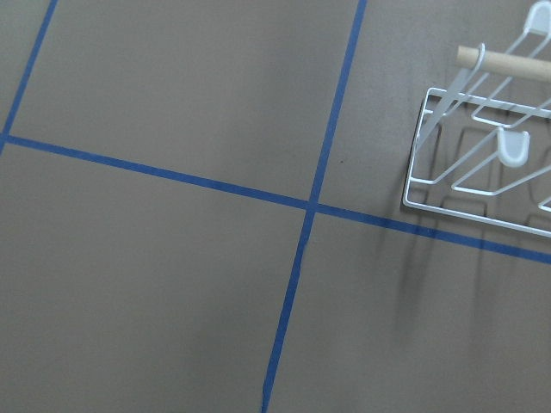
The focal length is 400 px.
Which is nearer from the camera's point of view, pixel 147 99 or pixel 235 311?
pixel 235 311

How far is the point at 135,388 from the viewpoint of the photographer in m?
0.416

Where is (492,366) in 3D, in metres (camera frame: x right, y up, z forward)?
(0.209, -0.156, 0.384)

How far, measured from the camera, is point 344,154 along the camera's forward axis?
442 mm

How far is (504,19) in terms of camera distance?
0.453 m

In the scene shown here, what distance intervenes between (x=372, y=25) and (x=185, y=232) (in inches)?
12.81

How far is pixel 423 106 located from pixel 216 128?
9.16 inches

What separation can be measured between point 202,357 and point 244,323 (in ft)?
0.184

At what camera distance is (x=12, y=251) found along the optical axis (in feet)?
1.517

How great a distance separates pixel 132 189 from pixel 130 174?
0.063 feet

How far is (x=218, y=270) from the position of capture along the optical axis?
0.431 metres

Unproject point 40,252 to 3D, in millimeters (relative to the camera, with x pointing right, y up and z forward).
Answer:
(-273, -55, 458)

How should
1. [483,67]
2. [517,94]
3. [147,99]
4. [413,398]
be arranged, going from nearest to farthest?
[483,67], [413,398], [517,94], [147,99]

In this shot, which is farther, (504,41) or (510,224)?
(504,41)

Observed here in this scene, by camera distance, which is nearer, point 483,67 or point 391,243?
point 483,67

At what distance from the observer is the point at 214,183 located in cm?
45.2

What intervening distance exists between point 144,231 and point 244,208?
0.116m

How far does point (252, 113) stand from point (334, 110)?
9.4 centimetres

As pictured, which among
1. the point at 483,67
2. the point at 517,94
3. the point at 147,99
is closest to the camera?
the point at 483,67

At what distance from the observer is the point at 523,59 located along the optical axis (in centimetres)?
26.0

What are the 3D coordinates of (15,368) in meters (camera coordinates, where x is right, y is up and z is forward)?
(-0.287, -0.180, 0.434)

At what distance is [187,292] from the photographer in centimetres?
43.0

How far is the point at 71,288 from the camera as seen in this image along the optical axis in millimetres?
445
